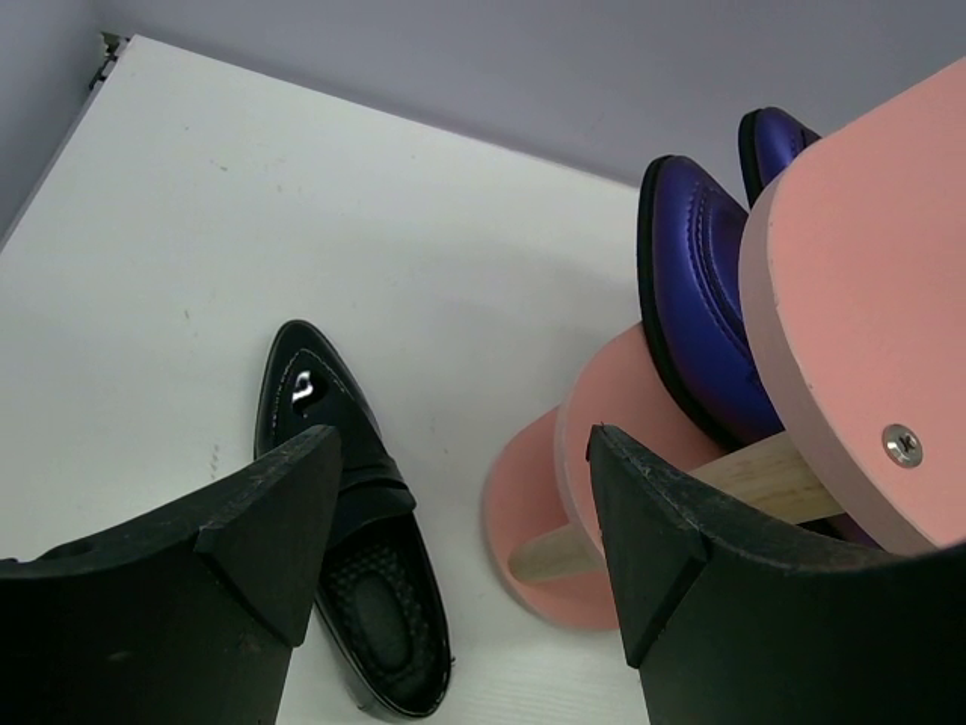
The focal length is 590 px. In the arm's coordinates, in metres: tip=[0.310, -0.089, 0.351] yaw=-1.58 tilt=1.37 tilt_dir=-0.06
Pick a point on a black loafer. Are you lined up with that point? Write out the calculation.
Black loafer: pixel (378, 595)
Going straight down, the gripper lands at: (361, 585)
Error right in the picture ~ 0.012 m
Error up in the picture ~ -0.006 m
Picture right, in the arm's axes = (cos(yaw), sin(yaw)) = (cos(-1.58), sin(-1.58)) = (-0.009, -1.000)
Picture up, in the arm's axes = (-sin(yaw), cos(yaw)) = (1.000, -0.009)
Move = error right * picture right + error up * picture up = 0.012 * (-0.009, -1.000) + (-0.006) * (1.000, -0.009) = (-0.006, -0.012) m
Target = tip + move = (0.310, -0.089) + (-0.006, -0.012) = (0.304, -0.101) m
Length of the move = sqrt((-0.006)**2 + (-0.012)**2) = 0.013 m
Lined up (within 0.02 m)? 0.013 < 0.02, so yes
